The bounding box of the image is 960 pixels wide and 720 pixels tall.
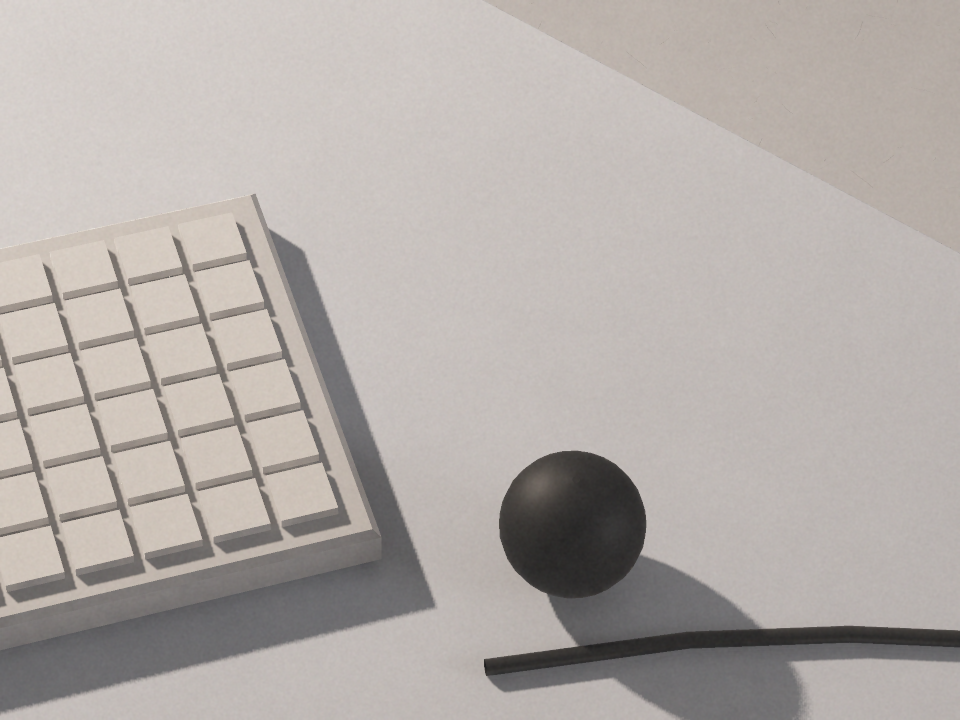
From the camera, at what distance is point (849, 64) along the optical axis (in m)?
2.260

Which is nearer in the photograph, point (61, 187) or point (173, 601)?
point (173, 601)

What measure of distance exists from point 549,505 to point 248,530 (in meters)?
0.083

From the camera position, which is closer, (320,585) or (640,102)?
(320,585)

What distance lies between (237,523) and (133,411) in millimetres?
49

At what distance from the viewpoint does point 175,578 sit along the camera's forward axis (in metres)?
0.963

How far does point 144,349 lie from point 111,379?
0.63 inches

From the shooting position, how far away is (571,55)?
43.61 inches

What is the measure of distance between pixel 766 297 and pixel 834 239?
0.031 m

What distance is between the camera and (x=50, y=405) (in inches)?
39.20

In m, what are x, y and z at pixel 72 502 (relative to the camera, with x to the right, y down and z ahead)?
(-0.110, 0.039, 0.974)

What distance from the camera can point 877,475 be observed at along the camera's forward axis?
39.69 inches

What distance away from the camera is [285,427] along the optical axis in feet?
3.254

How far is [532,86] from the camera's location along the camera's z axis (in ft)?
3.605

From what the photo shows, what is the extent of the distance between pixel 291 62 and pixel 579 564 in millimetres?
225

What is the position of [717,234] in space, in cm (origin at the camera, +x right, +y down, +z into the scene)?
(7.0, -3.7, 106.3)

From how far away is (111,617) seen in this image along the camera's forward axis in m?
0.965

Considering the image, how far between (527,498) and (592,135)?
16.9cm

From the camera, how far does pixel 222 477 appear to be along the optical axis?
981mm

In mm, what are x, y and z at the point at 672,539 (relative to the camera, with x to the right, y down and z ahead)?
(53, 50, 992)
